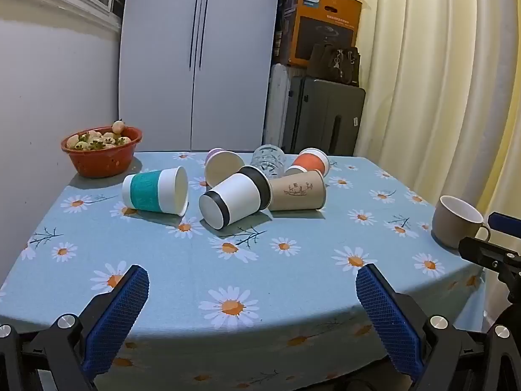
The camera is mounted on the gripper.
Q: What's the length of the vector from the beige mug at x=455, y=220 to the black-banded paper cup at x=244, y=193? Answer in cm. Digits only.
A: 35.9
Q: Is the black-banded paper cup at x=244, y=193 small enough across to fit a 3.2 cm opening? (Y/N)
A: N
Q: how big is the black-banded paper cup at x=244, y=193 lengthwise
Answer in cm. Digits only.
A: 11.0
